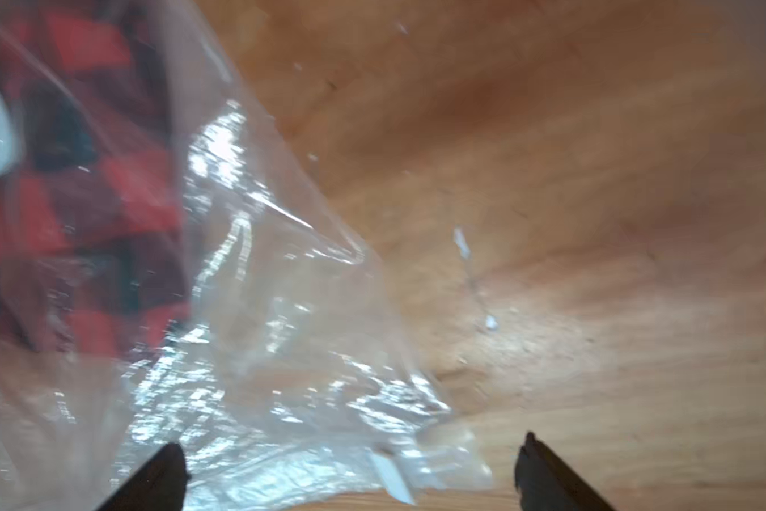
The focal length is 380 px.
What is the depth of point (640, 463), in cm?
15.0
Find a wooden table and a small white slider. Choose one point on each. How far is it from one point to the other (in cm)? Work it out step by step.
Wooden table: pixel (644, 209), depth ≈ 13.1 cm
Small white slider: pixel (392, 472), depth ≈ 20.2 cm
Gap across the image ≈ 14.7 cm
Depth gap = 20.2 - 13.1 = 7.1 cm
Straight-line distance = √(gap across the image² + depth gap²) = √(14.7² + 7.1²) = 16.3 cm
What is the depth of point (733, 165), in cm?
11.9
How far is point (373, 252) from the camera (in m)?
0.177
